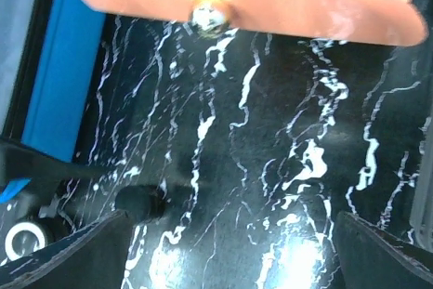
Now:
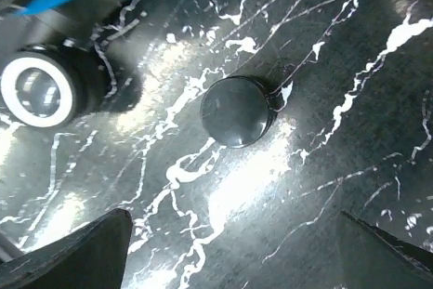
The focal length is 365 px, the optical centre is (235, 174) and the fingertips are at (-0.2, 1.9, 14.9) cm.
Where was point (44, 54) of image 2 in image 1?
[26, 221]
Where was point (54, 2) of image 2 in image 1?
[18, 189]
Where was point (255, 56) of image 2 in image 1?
[140, 175]
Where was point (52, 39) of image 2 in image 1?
[30, 212]
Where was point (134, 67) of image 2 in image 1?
[81, 213]
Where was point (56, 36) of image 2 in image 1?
[32, 210]
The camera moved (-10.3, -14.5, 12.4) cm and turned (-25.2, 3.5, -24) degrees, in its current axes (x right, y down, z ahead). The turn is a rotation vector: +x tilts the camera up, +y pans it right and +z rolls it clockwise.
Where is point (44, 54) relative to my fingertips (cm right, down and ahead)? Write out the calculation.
Match in image 1: (26, 221)
Lens distortion: small
Corrected for the turn = (26, 221) rotated by (25.2, -3.5, 24) degrees = (8, -51)
Disparity in y = -51 - 54 = -105 px
Pixels from centre = -51 - 174 = -225 px
Depth = (focal length × move down - pixels from centre × move ahead) / disparity = (365 × (-14.5) - (-225) × 12.4) / (-105) = (-5292.5 - (-2790)) / (-105) = -2502.5 / (-105) = 23.8 cm
Right of the camera ≈ -12.7 cm
Down from the camera ≈ -7.9 cm
From the fingertips = (right, down, depth) - fingertips = (-12.7, -7.9, 23.8) - (-0.2, 1.9, 14.9) = (-12.5, -9.8, 8.9) cm
Would closing now pinch that exact spot? no
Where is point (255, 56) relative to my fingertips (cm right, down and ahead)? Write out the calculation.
Match in image 1: (140, 175)
Lens distortion: small
Corrected for the turn = (140, 175) rotated by (25.2, -3.5, 24) degrees = (148, -46)
Disparity in x = 148 - 255 = -107 px
Pixels from centre = 148 - 235 = -87 px
Depth = (focal length × move right - pixels from centre × move ahead) / disparity = (365 × (-10.3) - (-87) × 12.4) / (-107) = (-3759.5 - (-1078.8)) / (-107) = -2680.7 / (-107) = 25.1 cm
Right of the camera = (x - centre x) × depth / focal length = (255 - 235) × 25.1 / 365 = 1.4 cm
Down from the camera = (y - centre y) × depth / focal length = (56 - 174) × 25.1 / 365 = -8.1 cm
From the fingertips = (right, down, depth) - fingertips = (1.4, -8.1, 25.1) - (-0.2, 1.9, 14.9) = (1.6, -10.0, 10.2) cm
Would closing now pinch that exact spot? no
